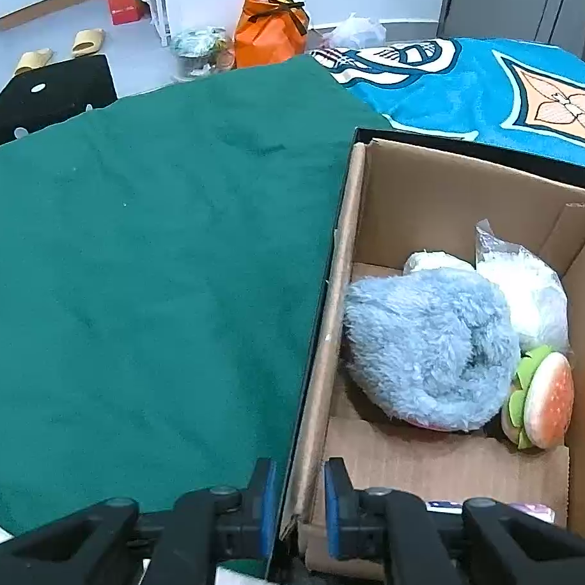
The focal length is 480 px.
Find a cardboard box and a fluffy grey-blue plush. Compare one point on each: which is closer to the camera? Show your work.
Cardboard box: pixel (408, 199), depth: about 25.0 cm
Fluffy grey-blue plush: pixel (433, 340), depth: about 19.8 cm
Compare the depths: 19.8 < 25.0
Closer: fluffy grey-blue plush
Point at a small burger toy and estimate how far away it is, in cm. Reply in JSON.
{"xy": [536, 409], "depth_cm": 20.6}
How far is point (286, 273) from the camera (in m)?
0.311
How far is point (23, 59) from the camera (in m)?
1.236
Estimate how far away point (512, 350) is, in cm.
21.0
